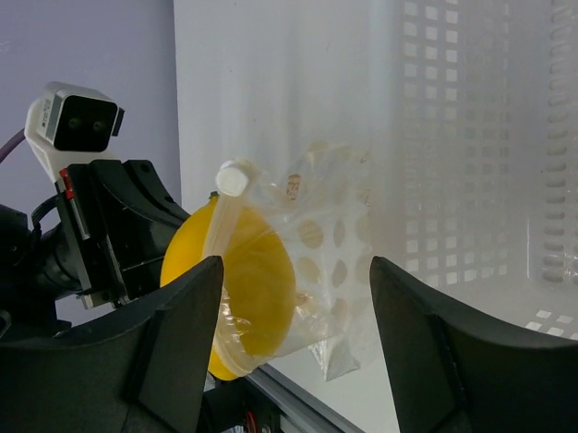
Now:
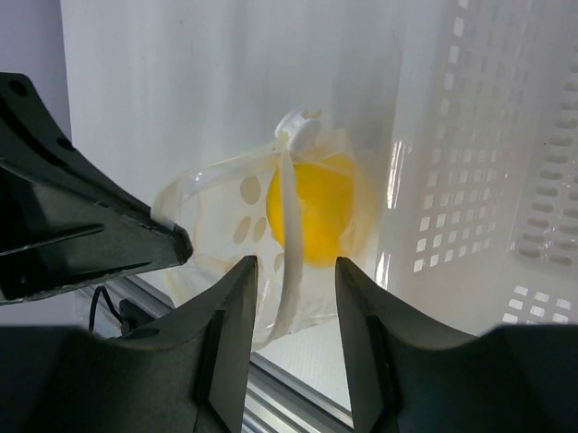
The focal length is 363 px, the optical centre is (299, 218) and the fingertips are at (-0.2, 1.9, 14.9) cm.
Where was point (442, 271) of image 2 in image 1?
[454, 294]
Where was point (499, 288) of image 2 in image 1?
[519, 312]
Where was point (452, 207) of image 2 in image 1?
[444, 232]
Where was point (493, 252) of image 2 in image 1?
[514, 279]
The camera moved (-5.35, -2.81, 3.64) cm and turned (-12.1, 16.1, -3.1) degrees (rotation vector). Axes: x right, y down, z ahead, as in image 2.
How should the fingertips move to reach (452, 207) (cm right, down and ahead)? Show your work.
Match in image 1: (444, 232)
Lens distortion: small
Without the rotation = (444, 232) rotated by (12.1, -16.1, 3.1) degrees = (337, 161)
Disparity in x = 337 - 452 = -115 px
Pixels from centre = 337 - 299 = 38 px
Depth = (focal length × move right - pixels from centre × move ahead) / disparity = (363 × (-5.35) - 38 × 3.64) / (-115) = (-1942.05 - 138.32) / (-115) = -2080.37 / (-115) = 18.1 cm
Right of the camera = (x - centre x) × depth / focal length = (452 - 299) × 18.1 / 363 = 7.6 cm
Down from the camera = (y - centre y) × depth / focal length = (207 - 218) × 18.1 / 363 = -0.5 cm
Offset = (right, down, depth) - fingertips = (7.6, -0.5, 18.1) - (-0.2, 1.9, 14.9) = (7.8, -2.4, 3.2) cm
Would the fingertips close on that exact spot? no
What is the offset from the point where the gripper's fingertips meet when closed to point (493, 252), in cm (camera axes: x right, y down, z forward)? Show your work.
Match in image 1: (514, 279)
Lens distortion: small
Without the rotation = (514, 279) rotated by (12.1, -16.1, 3.1) degrees = (390, 206)
Disparity in x = 390 - 493 = -103 px
Pixels from centre = 390 - 299 = 91 px
Depth = (focal length × move right - pixels from centre × move ahead) / disparity = (363 × (-5.35) - 91 × 3.64) / (-103) = (-1942.05 - 331.24) / (-103) = -2273.29 / (-103) = 22.1 cm
Right of the camera = (x - centre x) × depth / focal length = (493 - 299) × 22.1 / 363 = 11.8 cm
Down from the camera = (y - centre y) × depth / focal length = (252 - 218) × 22.1 / 363 = 2.1 cm
Offset = (right, down, depth) - fingertips = (11.8, 2.1, 22.1) - (-0.2, 1.9, 14.9) = (12.0, 0.2, 7.2) cm
Would the fingertips close on that exact spot? no
